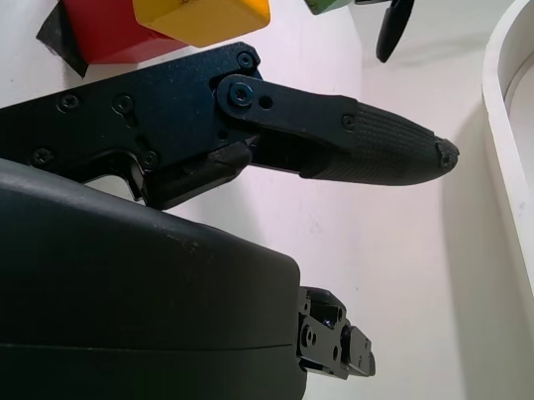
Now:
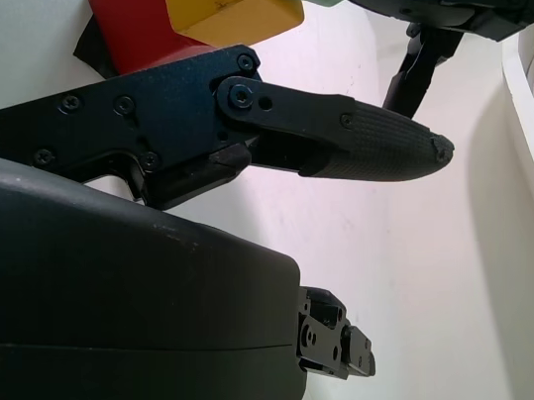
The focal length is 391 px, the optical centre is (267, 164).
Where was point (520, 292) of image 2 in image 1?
[482, 305]
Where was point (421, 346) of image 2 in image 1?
[383, 352]
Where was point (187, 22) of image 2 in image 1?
[152, 15]
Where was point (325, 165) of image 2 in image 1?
on the gripper
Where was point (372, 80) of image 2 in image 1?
[355, 88]
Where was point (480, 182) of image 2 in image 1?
[453, 196]
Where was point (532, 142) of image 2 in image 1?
[503, 160]
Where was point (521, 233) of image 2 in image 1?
[487, 248]
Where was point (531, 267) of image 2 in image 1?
[494, 282]
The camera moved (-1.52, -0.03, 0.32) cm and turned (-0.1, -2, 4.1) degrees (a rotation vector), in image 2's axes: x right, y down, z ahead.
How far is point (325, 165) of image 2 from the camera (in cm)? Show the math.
Match in image 1: it moves with the camera, so can't triangulate
Depth ~ 9.7 cm
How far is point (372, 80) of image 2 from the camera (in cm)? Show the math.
Match in image 1: (355, 88)
Lens distortion: small
Without the rotation = (355, 88) rotated by (0.1, 2, -4.1) degrees = (364, 80)
Shift in x = 364 - 372 = -8 px, too small to triangulate
Depth ~ 71.9 cm
